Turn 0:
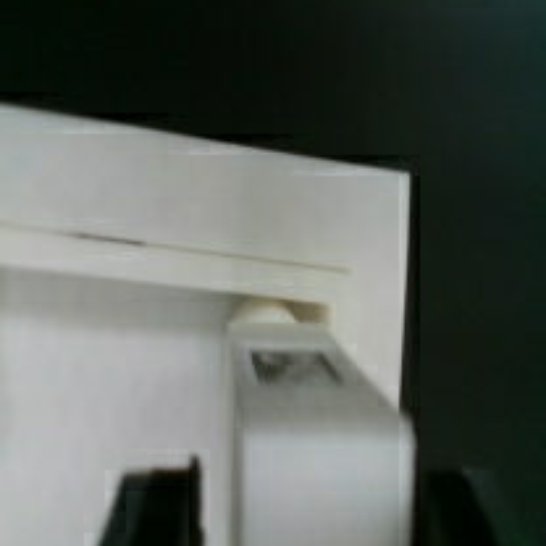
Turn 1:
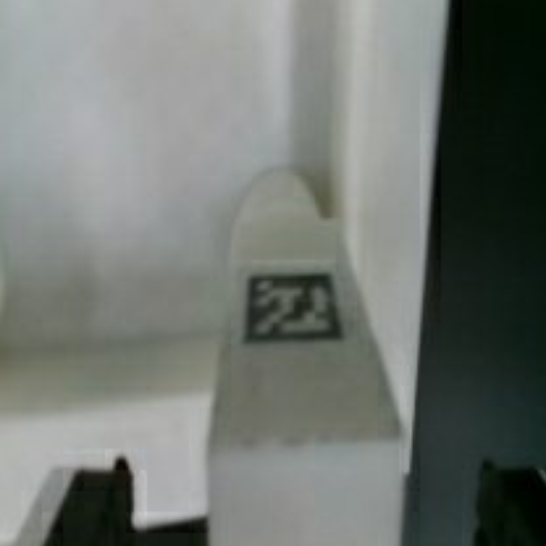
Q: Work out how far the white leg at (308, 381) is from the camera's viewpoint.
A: roughly 77 millimetres
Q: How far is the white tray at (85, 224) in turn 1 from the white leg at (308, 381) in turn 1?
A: roughly 104 millimetres
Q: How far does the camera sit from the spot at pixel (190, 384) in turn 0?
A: roughly 161 millimetres
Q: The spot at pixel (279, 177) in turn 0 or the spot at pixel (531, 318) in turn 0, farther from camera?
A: the spot at pixel (531, 318) in turn 0
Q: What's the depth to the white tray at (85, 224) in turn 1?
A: roughly 148 millimetres
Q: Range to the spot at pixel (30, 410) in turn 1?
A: roughly 134 millimetres
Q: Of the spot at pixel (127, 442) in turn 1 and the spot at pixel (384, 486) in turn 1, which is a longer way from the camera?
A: the spot at pixel (127, 442) in turn 1
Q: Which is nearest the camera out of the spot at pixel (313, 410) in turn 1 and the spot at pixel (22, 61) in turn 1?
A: the spot at pixel (313, 410) in turn 1
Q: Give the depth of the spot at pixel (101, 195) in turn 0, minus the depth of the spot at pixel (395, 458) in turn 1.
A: 59 millimetres
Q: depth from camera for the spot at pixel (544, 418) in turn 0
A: roughly 186 millimetres
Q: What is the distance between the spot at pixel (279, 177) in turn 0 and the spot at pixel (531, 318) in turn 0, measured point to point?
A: roughly 125 millimetres
